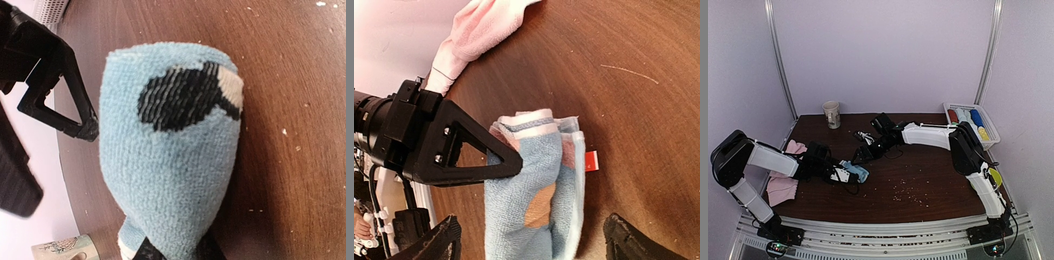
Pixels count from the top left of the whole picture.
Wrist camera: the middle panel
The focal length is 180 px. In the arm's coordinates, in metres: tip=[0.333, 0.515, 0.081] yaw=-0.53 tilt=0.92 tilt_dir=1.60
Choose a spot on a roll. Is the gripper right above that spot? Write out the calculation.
Roll: at (533, 205)
Where the gripper would land: (564, 216)
Offset right in the picture: about -0.014 m
Offset up in the picture: about 0.009 m
Picture right, in the arm's axes = (cos(yaw), sin(yaw)) = (cos(-0.53), sin(-0.53)) = (0.863, -0.506)
Picture up, in the arm's axes = (-sin(yaw), cos(yaw)) = (0.506, 0.863)
Move = offset right * picture right + offset up * picture up = -0.014 * (0.863, -0.506) + 0.009 * (0.506, 0.863) = (-0.008, 0.015) m
New position = tip + move = (0.333, 0.515) + (-0.008, 0.015) = (0.325, 0.530) m
Distance to move = sqrt((-0.008)^2 + 0.015^2) = 0.017 m
Lined up (within 0.02 m)? 0.017 < 0.02, so yes
